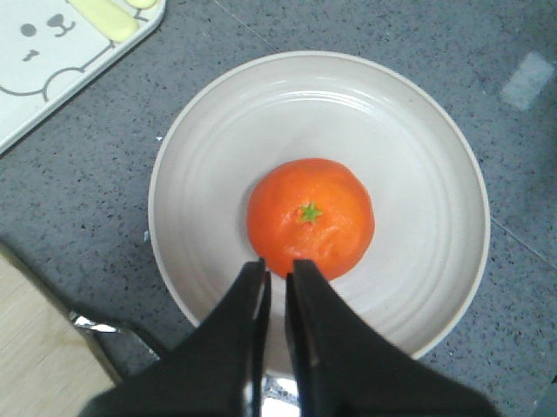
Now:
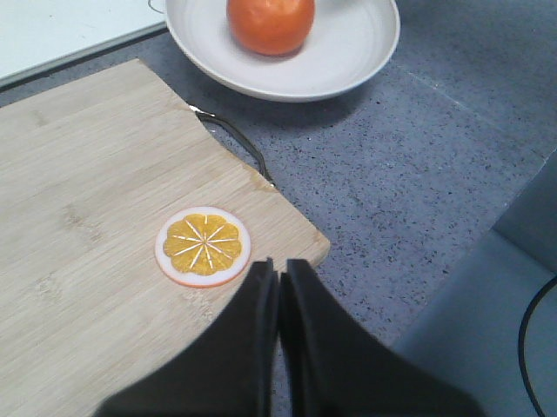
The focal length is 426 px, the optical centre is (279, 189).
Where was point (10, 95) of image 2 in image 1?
out of view
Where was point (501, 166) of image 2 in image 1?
[535, 334]
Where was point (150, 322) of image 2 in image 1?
out of view
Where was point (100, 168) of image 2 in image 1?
out of view
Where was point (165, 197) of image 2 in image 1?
out of view
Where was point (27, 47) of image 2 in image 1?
out of view
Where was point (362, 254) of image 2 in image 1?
out of view
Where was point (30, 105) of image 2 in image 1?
out of view
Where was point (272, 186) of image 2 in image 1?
out of view
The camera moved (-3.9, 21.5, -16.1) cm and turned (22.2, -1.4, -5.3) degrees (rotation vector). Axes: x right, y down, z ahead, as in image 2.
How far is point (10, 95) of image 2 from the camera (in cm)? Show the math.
Same point in image 1: out of view, so can't triangulate
Depth ≈ 35.1 cm
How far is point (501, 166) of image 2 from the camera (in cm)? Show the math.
Same point in image 1: (535, 334)
Lens distortion: small
Corrected for the turn = (535, 334) rotated by (-22.2, 1.4, 5.3) degrees = (594, 599)
Shift in y = 599 − 166 = 433 px
Pixels from centre = 599 − 189 = 410 px
Depth = (focal length × move down − pixels from centre × move ahead) / shift = (426 × 21.5 − 410 × (-16.1)) / 433 = (9159 − (-6601)) / 433 = 15760 / 433 = 36.4 cm
